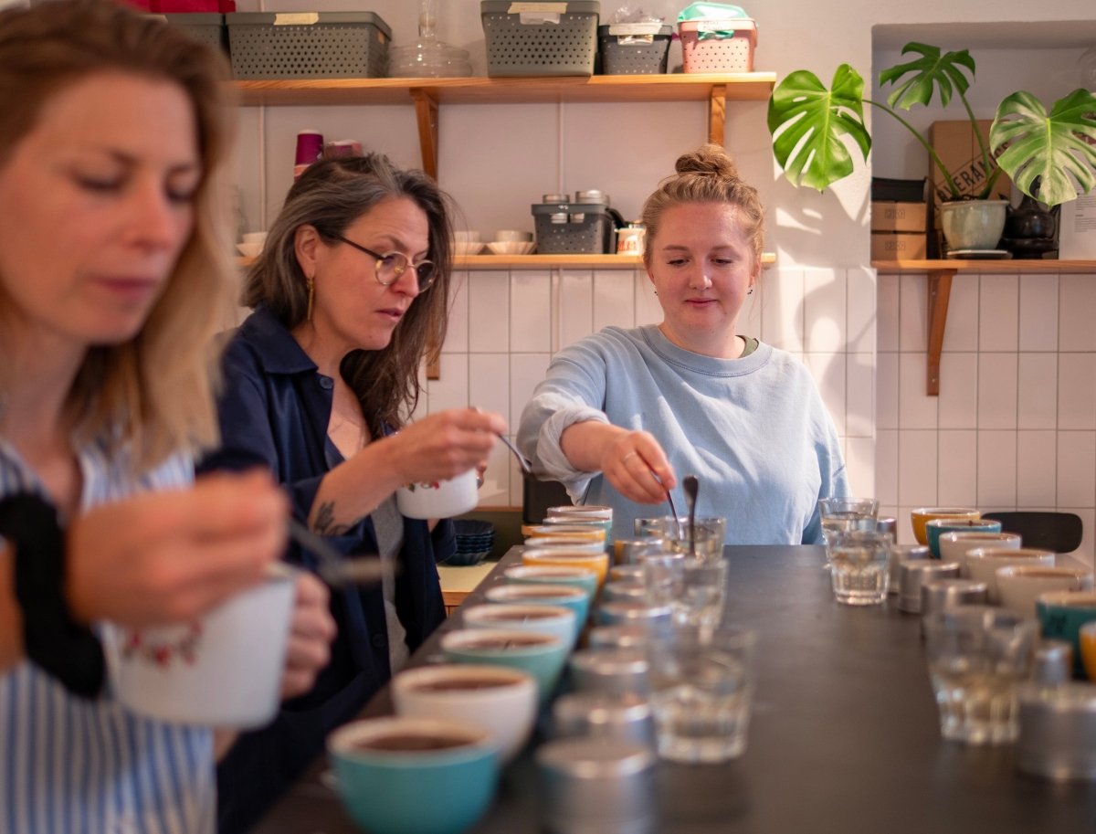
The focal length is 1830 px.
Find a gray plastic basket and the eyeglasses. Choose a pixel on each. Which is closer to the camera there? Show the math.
Gray plastic basket: pixel (308, 45), depth: about 287.7 cm
Eyeglasses: pixel (395, 265), depth: about 198.6 cm
Depths: 198.6 < 287.7
Closer: eyeglasses
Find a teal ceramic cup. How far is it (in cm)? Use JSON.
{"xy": [510, 652], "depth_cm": 124.8}
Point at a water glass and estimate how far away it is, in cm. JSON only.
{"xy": [979, 670], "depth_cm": 122.5}
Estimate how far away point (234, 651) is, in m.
1.123
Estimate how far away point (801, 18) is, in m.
2.950
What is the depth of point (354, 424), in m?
2.025
